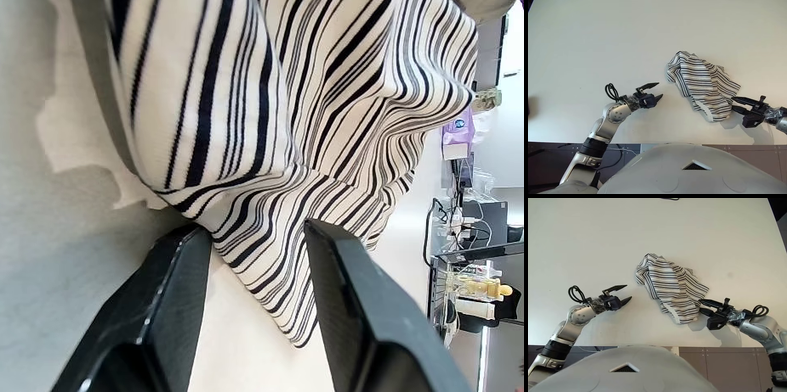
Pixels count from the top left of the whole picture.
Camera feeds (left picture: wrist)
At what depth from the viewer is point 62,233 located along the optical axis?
68mm

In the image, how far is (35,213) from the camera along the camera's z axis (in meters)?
0.063

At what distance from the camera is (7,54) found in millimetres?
58

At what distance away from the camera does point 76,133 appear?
0.228 ft

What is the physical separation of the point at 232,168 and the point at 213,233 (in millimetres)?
30

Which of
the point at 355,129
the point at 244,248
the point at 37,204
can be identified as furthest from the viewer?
the point at 355,129

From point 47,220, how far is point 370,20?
12.6cm

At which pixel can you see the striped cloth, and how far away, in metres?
(270,119), 0.077 metres

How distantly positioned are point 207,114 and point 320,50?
0.069 metres

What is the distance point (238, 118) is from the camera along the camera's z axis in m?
0.071

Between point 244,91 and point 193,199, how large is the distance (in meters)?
0.034

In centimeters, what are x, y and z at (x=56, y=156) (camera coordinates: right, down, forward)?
(-5.2, -1.0, 6.7)

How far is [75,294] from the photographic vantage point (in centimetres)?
6.9

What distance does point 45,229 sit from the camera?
6.5 centimetres

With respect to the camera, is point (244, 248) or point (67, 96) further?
point (244, 248)

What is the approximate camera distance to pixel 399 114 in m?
0.145

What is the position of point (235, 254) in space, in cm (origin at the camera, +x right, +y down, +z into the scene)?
(-1.0, 2.3, 10.3)

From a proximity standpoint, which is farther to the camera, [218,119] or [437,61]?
[437,61]
